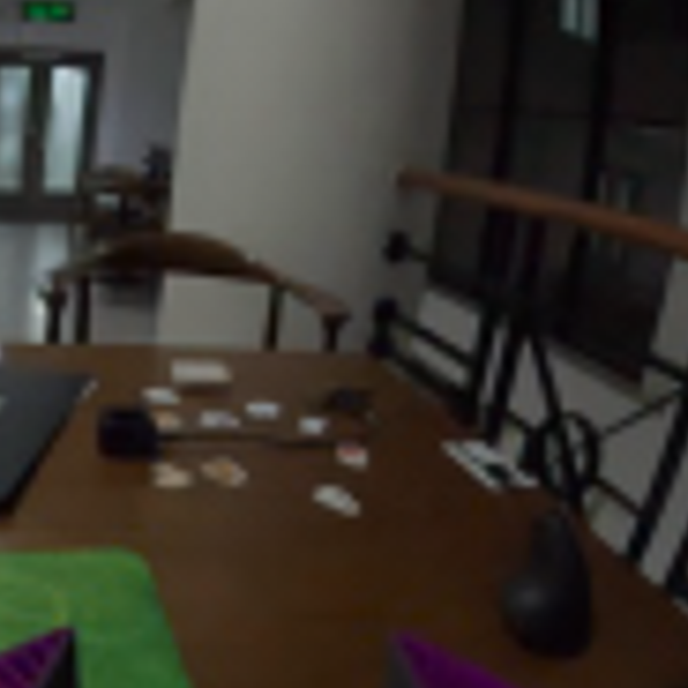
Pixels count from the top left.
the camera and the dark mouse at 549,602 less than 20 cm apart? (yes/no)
No.
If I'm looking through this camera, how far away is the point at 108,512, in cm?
45.9 cm.
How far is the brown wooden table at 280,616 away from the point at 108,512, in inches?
6.4 in.
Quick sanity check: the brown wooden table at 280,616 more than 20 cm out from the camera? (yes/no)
Yes.
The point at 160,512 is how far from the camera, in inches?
18.7 in.
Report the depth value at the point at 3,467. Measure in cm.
45.8 cm.
